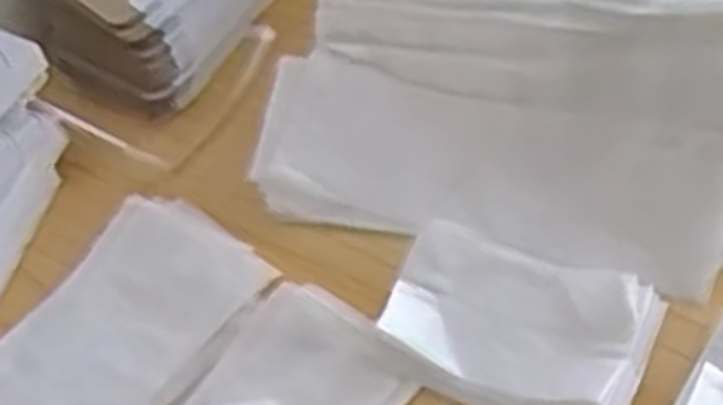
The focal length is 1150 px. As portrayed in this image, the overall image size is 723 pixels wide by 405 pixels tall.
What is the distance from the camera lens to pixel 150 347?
0.595 meters

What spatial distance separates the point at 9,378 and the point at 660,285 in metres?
0.336

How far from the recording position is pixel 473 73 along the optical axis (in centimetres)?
63.0

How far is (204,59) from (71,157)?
96 millimetres

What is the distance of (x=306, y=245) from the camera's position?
619 mm

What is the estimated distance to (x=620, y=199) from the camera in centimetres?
59.0

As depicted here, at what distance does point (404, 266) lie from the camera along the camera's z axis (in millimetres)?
591

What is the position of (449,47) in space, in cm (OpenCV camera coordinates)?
(4.9, -8.5, 63.4)

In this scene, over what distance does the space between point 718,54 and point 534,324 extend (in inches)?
6.71

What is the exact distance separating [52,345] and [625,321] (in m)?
0.294

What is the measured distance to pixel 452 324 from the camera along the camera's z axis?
1.867ft

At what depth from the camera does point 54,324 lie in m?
0.613

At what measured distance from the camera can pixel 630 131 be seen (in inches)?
23.54

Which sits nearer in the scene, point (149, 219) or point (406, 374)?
point (406, 374)

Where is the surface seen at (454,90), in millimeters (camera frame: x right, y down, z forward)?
(51, -61, 630)

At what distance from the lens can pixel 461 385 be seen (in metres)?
0.551

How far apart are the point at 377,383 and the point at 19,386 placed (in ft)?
0.600

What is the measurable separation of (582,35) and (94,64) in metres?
0.273

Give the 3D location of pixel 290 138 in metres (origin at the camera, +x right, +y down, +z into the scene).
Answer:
(-0.038, -0.034, 0.631)
